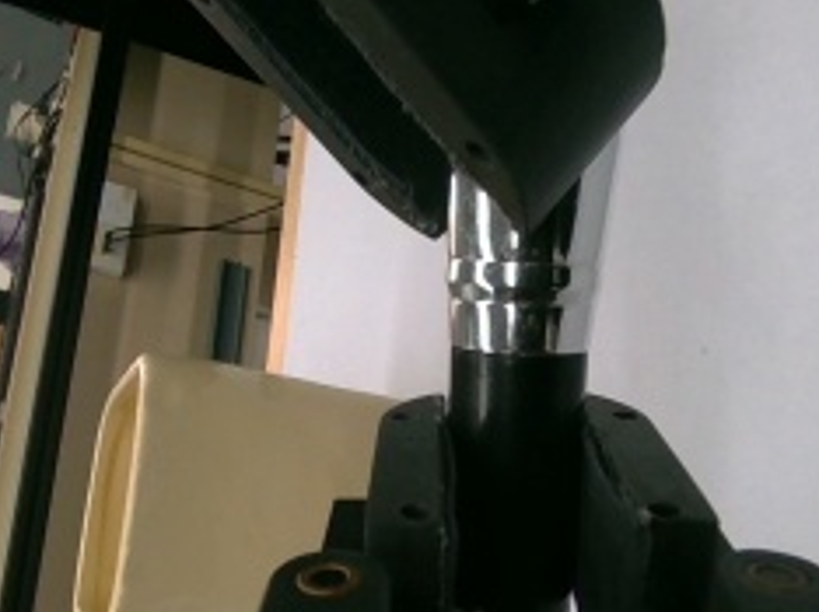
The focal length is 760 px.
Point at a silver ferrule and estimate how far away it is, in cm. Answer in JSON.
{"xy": [519, 274], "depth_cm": 7.4}
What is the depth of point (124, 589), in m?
0.195
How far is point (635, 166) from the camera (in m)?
0.220
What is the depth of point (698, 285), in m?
0.193
